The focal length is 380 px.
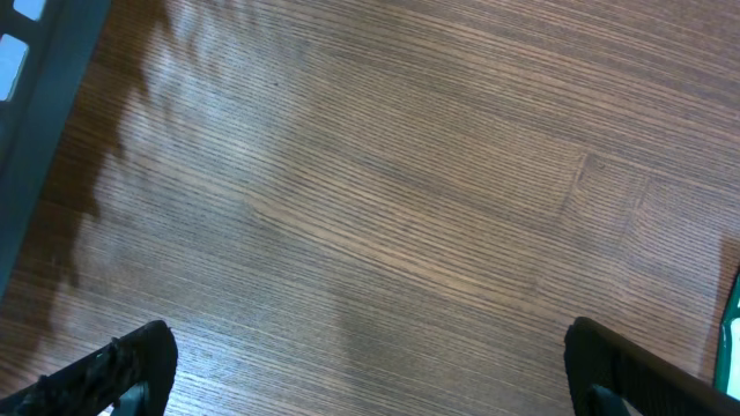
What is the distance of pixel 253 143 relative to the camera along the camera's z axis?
0.677 ft

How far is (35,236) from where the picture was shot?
207mm

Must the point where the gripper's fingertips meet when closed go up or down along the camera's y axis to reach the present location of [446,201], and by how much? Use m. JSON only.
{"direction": "up", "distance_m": 0.038}

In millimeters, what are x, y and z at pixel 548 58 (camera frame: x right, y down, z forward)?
(98, -83, 205)

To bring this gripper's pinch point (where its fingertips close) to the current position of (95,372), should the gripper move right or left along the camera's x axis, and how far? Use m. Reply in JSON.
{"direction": "left", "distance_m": 0.049}

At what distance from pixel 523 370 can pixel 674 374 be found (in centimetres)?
15.4

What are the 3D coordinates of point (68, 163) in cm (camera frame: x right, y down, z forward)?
(-16.8, -2.6, 20.7)

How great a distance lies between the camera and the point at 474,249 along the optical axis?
0.676 feet

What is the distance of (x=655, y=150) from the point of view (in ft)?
0.671

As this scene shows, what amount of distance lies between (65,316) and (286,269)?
12.7cm

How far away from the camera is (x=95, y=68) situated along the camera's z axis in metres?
0.207

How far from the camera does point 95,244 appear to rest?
0.207 m

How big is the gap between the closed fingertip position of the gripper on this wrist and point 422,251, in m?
0.115

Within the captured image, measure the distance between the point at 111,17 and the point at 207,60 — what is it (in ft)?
0.194

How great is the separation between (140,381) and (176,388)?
15.3 cm

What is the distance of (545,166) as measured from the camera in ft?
0.673

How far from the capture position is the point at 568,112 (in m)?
0.205

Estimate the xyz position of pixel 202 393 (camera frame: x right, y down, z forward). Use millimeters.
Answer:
(-94, 103, 208)

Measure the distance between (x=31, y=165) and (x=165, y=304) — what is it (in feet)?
0.322

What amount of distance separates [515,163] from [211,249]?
0.174 metres

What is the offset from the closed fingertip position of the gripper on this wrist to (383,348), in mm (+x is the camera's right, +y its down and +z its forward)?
(8, 43, 111)

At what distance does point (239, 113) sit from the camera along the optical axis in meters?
0.206
